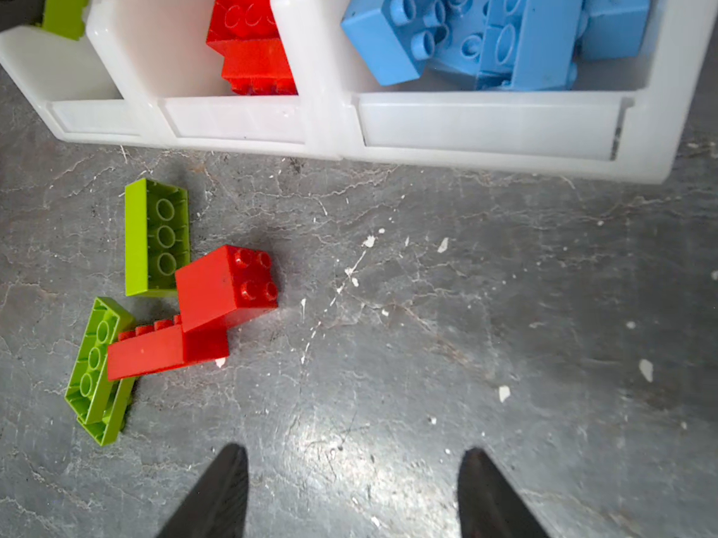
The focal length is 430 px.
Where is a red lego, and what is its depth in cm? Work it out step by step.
Location: (225, 284)
Edge pixels: (179, 299), (271, 276)
Size in the image = √((271 - 179)² + (299 - 276)²) = 95 px
Physical size ≈ 4.8 cm
Depth = focal length × physical size / size in the image = 430 × 4.8 / 95 = 21.7 cm
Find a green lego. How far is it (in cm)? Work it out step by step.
Location: (158, 213)
Edge pixels: (157, 296), (158, 182)
Size in the image = √((158 - 157)² + (296 - 182)²) = 114 px
Physical size ≈ 6.5 cm
Depth = focal length × physical size / size in the image = 430 × 6.5 / 114 = 24.5 cm
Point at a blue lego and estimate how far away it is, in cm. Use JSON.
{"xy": [394, 19], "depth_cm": 14.9}
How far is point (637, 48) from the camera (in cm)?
15.7
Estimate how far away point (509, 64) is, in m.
0.151
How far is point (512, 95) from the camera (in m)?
0.142
